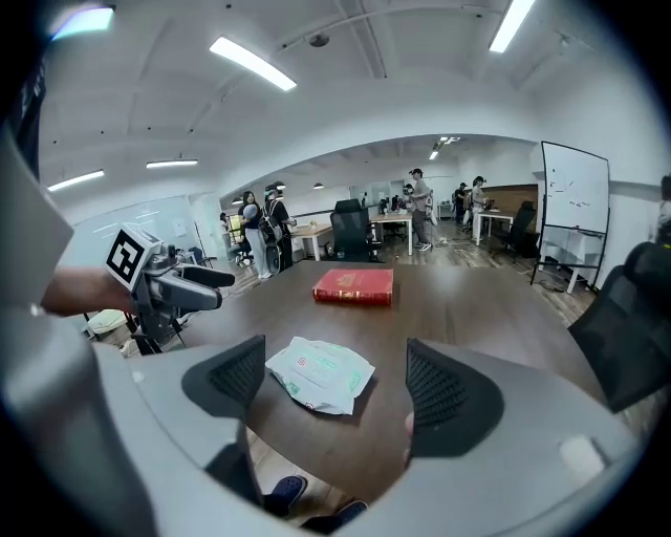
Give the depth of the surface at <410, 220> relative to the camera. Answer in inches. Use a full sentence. From the lens, the surface at <410, 220> is about 109.2 inches away.
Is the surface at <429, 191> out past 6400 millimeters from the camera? No
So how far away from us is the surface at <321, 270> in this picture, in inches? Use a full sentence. From the viewpoint of this photo, the surface at <321, 270> is 34.8 inches away.
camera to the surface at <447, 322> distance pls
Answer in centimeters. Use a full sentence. The surface at <447, 322> sits 36.6 centimeters from the camera.
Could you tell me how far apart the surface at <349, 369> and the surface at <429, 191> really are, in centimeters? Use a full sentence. The surface at <349, 369> and the surface at <429, 191> sit about 367.9 centimeters from each other.
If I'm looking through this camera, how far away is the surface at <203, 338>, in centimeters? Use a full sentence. The z-distance from the camera to the surface at <203, 338> is 42.6 centimeters.
